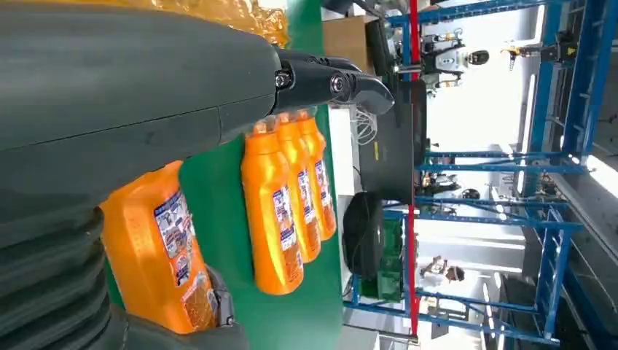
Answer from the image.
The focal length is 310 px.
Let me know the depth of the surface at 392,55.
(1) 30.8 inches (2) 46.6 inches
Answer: 1
